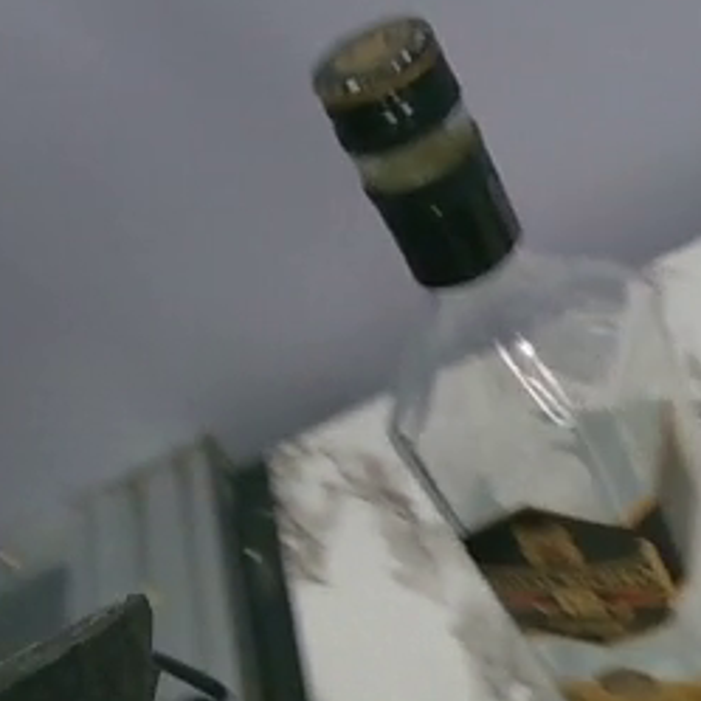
Scanning the image like a line of Arabic text, which would you come to first, the wine bottle at (544, 429) or the black cap at (387, 85)?
the wine bottle

Reading this photo left to right like a line of text, which comes first, the black cap at (387, 85) or the wine bottle at (544, 429)?
the black cap

